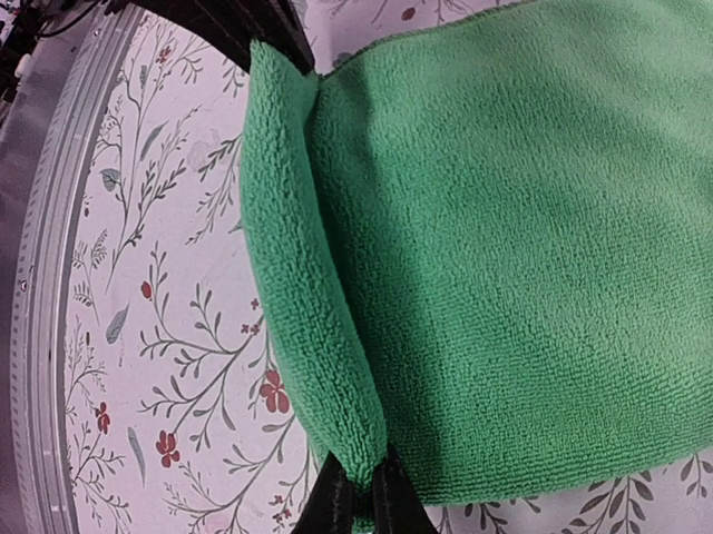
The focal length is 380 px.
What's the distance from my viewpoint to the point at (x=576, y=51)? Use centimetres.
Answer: 9.0 centimeters.
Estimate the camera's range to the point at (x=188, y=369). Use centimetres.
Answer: 14.8 centimeters.
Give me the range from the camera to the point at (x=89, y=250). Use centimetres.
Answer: 20.2 centimeters.
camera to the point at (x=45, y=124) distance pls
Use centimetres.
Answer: 30.8 centimeters.
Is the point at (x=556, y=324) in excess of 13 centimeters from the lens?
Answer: No.
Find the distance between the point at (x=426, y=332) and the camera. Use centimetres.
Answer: 9.6 centimeters.
